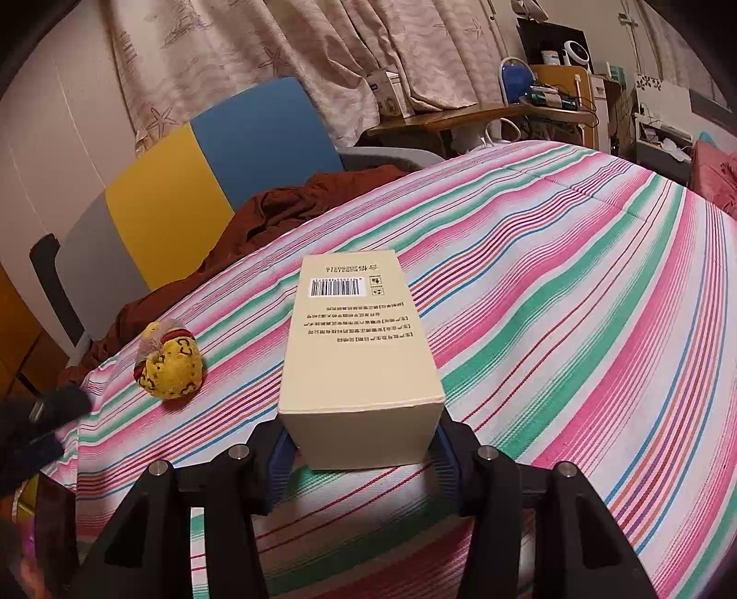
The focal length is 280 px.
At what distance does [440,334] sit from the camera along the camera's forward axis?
15.9 cm

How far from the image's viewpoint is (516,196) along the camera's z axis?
24.2cm

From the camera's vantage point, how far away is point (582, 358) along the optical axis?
110 millimetres

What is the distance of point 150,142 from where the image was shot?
0.675 m

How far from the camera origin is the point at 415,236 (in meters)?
0.245

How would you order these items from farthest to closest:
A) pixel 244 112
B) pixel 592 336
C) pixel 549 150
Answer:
pixel 244 112
pixel 549 150
pixel 592 336

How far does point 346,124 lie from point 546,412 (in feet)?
3.699

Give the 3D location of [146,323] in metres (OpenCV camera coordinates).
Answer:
(-0.329, 0.003, 0.340)

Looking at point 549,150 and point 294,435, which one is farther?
point 549,150

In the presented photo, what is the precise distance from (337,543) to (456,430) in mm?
70

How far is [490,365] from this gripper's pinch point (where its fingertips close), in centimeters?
6.6

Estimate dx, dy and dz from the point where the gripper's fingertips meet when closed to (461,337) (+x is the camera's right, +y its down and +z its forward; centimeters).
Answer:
(5.5, -2.8, 2.3)

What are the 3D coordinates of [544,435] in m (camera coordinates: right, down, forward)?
(0.078, 0.048, 0.095)

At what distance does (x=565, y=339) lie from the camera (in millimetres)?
121

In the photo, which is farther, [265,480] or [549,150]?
[549,150]

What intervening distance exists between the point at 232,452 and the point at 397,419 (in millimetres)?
53

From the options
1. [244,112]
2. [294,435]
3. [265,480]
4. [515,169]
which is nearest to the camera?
[265,480]

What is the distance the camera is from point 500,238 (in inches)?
7.91

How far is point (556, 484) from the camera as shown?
0.056 metres

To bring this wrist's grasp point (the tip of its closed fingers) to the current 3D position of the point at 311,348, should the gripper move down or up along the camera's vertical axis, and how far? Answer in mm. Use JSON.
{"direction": "up", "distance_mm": 27}

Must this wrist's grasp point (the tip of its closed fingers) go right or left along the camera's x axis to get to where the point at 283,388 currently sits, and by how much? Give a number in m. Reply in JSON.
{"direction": "left", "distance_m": 0.026}

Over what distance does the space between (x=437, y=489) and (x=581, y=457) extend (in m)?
0.064

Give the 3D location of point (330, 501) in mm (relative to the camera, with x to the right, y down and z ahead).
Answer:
(-14, 81, 108)

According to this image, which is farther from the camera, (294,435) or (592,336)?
(592,336)

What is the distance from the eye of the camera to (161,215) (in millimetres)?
668

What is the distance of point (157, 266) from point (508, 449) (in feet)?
3.202

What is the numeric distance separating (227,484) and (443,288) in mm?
168
